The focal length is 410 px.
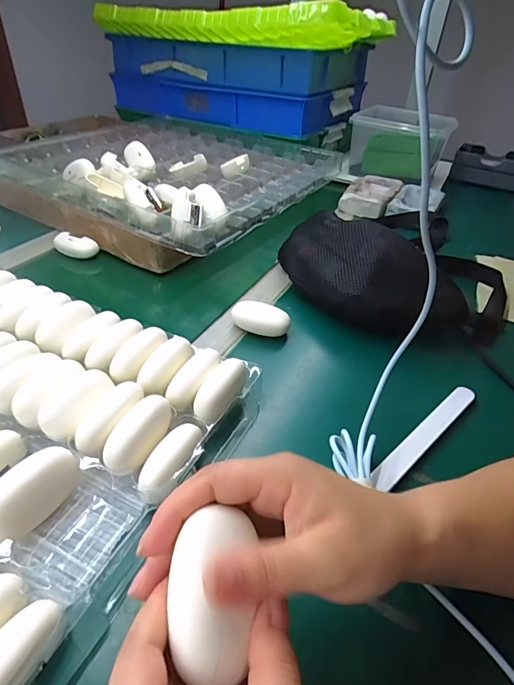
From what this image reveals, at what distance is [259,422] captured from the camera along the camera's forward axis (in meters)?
0.38

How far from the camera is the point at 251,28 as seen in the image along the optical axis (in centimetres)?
72.2

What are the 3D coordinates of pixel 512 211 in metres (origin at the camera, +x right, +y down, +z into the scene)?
(0.594, -0.303, 0.965)

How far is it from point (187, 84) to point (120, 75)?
0.19 meters

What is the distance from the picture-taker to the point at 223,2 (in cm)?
153.9

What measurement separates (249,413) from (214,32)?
2.445ft

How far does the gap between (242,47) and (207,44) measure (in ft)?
0.27

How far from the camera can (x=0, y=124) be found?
4.659 ft

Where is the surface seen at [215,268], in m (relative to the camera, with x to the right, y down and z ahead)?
(-0.069, -0.122, 0.686)

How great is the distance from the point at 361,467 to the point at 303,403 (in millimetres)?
97

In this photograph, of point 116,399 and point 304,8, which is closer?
point 116,399

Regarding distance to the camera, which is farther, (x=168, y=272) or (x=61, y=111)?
(x=61, y=111)

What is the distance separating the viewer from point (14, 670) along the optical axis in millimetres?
214

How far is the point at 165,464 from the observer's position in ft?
1.01

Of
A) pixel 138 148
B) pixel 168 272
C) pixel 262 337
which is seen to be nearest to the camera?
pixel 262 337

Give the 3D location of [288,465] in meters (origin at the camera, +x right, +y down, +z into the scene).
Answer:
(0.015, 0.061, 0.204)

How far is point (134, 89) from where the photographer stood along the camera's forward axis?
949 millimetres

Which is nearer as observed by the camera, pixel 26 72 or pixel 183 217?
pixel 183 217

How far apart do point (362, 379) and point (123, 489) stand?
249mm

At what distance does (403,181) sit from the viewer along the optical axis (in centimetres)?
82.3

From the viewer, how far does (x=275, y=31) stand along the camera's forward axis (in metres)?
0.73

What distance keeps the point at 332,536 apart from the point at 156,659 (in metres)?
0.08

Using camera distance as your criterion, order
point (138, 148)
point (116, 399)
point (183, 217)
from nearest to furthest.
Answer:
point (116, 399)
point (183, 217)
point (138, 148)
